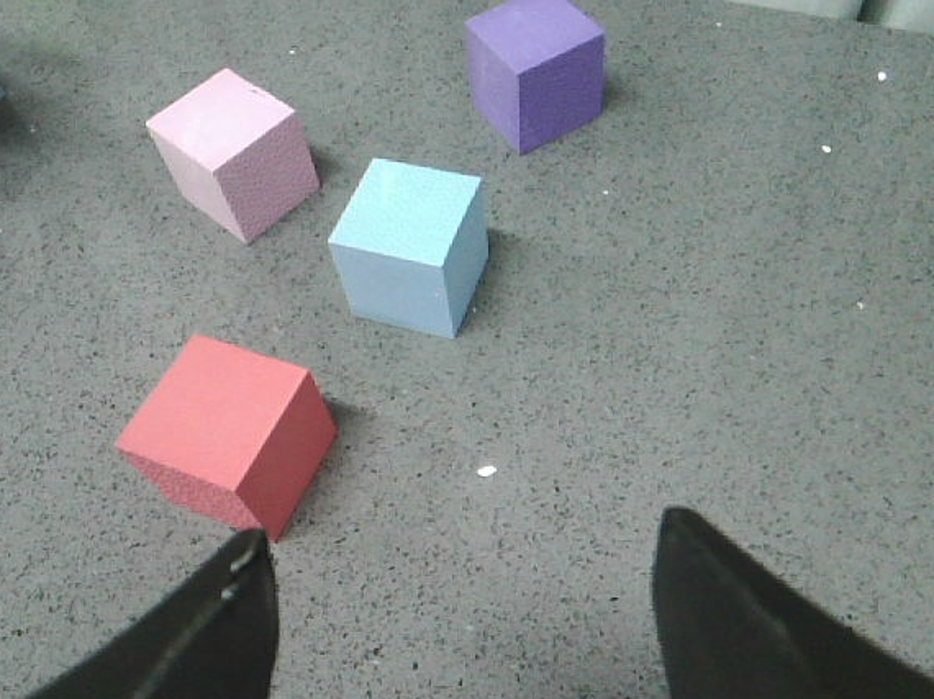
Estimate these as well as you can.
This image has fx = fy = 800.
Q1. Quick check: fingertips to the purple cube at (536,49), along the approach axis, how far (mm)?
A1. Roughly 392 mm

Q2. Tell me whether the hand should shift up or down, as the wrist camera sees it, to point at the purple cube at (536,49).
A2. Up

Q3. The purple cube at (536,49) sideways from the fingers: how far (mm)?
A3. Right 39 mm

